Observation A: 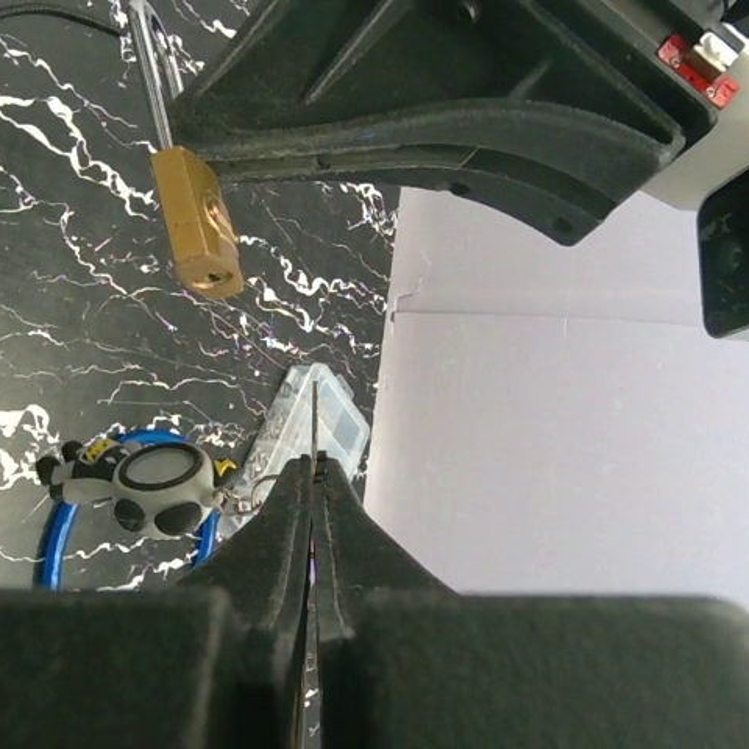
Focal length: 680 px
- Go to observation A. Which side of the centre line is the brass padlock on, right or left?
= left
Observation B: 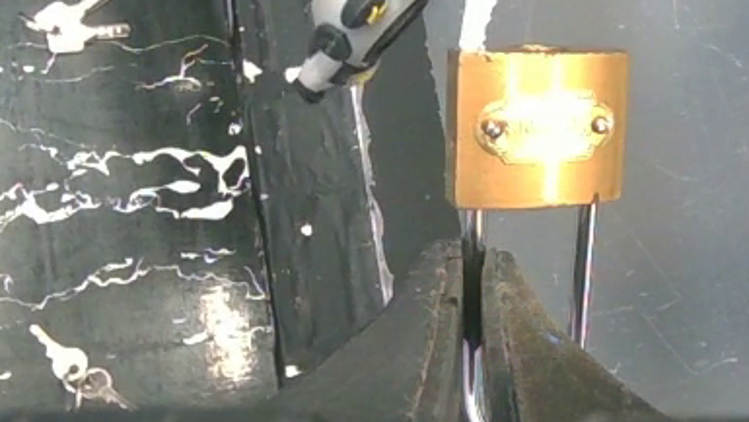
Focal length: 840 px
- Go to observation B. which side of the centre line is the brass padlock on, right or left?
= right
